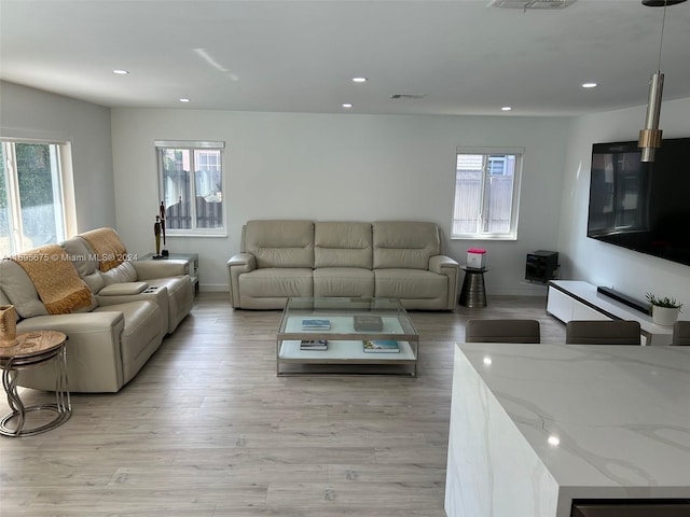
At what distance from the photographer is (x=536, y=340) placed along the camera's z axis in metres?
2.84

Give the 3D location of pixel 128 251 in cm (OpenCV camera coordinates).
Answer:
(-297, -10, 664)

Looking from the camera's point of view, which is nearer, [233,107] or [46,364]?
[46,364]

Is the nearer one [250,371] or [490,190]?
[250,371]

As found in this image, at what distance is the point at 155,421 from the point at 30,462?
2.45 ft

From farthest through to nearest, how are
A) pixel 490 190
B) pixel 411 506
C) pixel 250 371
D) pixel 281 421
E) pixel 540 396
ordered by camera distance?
1. pixel 490 190
2. pixel 250 371
3. pixel 281 421
4. pixel 411 506
5. pixel 540 396

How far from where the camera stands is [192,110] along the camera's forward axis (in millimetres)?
6352

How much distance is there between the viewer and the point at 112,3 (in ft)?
6.91

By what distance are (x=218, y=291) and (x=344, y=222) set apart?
2035mm

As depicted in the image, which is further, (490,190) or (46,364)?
(490,190)

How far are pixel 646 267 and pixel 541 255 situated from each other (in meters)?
1.58

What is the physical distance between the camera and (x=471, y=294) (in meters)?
6.34

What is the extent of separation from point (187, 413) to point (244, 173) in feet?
12.5

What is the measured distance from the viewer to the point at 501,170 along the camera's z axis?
22.2ft

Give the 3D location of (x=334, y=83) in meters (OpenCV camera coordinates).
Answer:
(-0.09, -1.46, 4.03)

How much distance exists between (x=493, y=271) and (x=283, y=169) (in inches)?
129

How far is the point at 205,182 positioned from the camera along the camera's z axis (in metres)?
6.70

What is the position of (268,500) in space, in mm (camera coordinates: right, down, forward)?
(-412, 1311, 2621)

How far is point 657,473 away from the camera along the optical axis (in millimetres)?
1375

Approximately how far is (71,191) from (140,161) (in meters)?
1.26

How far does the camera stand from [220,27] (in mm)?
2447

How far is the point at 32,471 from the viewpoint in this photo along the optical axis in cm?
283

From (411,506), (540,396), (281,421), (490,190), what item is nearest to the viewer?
(540,396)
